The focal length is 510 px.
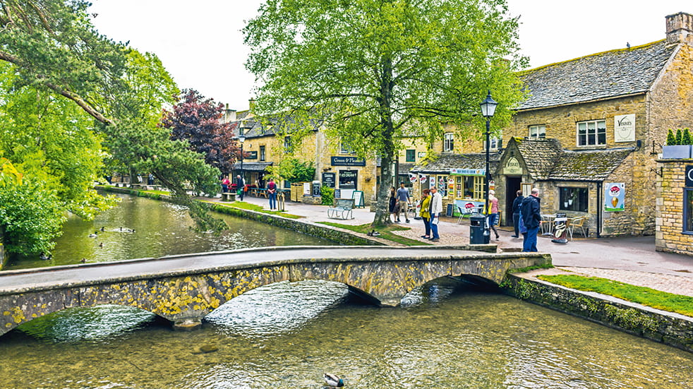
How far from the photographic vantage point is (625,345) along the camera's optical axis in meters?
10.1

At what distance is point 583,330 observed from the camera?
11.0 metres

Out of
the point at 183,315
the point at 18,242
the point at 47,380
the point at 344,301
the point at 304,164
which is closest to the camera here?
the point at 47,380

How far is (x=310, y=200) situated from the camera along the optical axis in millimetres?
38688

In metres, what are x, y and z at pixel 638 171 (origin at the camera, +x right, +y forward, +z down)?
(12.21, 21.38, -0.97)

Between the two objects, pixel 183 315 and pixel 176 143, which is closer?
pixel 183 315

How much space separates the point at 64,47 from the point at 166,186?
5.50 m

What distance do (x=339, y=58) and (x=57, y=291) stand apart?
13.4 m

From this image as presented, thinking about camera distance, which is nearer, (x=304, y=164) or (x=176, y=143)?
(x=176, y=143)

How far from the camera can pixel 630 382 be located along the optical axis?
28.0 ft

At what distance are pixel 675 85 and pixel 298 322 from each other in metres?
19.8

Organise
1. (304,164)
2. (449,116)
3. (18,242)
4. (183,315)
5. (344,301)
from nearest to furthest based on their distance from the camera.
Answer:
(183,315)
(344,301)
(18,242)
(449,116)
(304,164)

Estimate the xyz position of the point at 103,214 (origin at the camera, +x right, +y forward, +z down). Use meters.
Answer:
(-15.76, 33.09, 1.33)

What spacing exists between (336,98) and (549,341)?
1447 centimetres

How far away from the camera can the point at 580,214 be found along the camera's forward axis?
2156 centimetres

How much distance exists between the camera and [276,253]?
13.6 metres

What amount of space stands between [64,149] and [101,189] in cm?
3675

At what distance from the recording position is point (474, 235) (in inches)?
664

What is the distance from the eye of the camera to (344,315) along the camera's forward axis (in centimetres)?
1227

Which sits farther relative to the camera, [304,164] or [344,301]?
[304,164]

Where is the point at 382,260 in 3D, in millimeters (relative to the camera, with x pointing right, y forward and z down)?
(909, 12773, 1659)

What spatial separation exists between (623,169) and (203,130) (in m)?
32.1

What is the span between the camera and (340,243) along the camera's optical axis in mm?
22312
